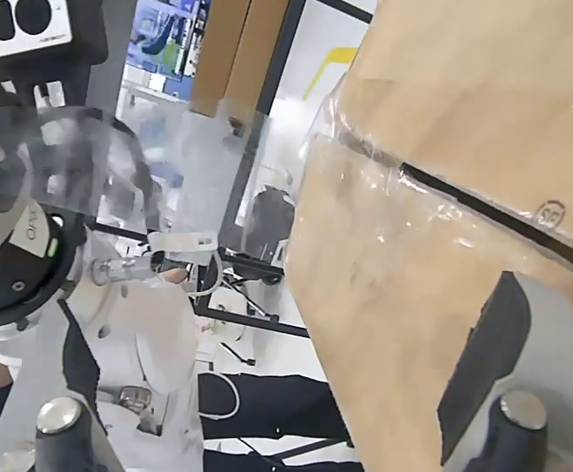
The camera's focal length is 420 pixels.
Operator: Find the depth of point 61,433.
Robot: 74 millimeters
Operator: Next, the distance between point 242,463 and point 327,324.
Robot: 747 millimeters
Operator: Find the distance between point 242,463 and the camera.
Robot: 851 millimeters
Operator: Could you tell me how far apart point 528,48 and point 536,255 really are?
Robot: 71 millimeters
Operator: How much larger is the depth of point 327,324 than that of point 536,255?
Robot: 124 millimeters
Operator: What distance separates point 544,342 from the camera?
Robot: 77 millimeters
Operator: Would you say point 528,48 or point 134,316 is farther from the camera?
Robot: Point 134,316
